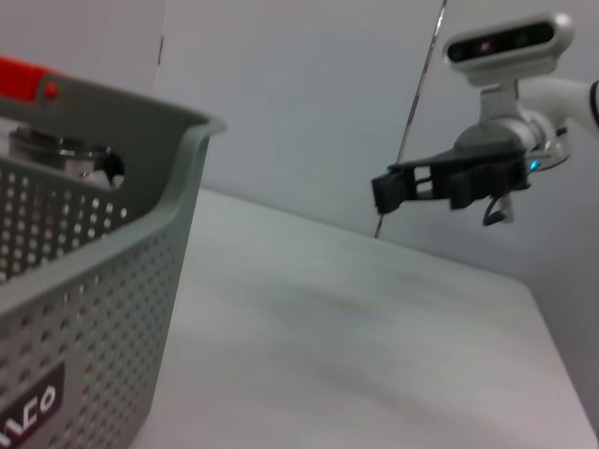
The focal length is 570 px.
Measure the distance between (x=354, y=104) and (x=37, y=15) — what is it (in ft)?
1.563

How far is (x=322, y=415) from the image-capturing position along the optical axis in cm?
40.1

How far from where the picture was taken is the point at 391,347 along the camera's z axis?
1.716ft

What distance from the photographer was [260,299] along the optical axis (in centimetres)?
55.6

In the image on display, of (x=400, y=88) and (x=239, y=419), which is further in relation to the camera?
(x=400, y=88)

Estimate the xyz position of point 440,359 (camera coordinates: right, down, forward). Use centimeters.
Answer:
(13.4, 12.0, 52.3)

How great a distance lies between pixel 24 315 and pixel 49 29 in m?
0.784

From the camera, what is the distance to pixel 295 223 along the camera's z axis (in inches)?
32.44

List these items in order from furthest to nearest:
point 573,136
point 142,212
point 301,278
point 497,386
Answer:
1. point 573,136
2. point 301,278
3. point 497,386
4. point 142,212

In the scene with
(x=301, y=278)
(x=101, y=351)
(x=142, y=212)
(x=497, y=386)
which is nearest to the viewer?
(x=101, y=351)

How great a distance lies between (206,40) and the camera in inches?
32.87

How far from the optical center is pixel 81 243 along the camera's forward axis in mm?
368

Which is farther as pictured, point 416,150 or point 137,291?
point 416,150

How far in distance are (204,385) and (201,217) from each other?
37.5cm

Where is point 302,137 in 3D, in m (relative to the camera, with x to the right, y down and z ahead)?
(0.014, -0.135, 0.842)

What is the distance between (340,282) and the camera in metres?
0.645

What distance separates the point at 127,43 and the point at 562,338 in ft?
2.472

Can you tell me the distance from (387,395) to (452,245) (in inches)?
17.22

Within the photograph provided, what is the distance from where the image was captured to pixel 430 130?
2.635 feet

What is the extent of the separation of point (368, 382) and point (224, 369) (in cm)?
11.6

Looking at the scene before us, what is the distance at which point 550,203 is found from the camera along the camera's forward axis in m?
0.794

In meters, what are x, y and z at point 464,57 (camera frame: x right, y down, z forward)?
(0.134, -0.134, 0.452)

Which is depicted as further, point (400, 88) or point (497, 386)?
point (400, 88)
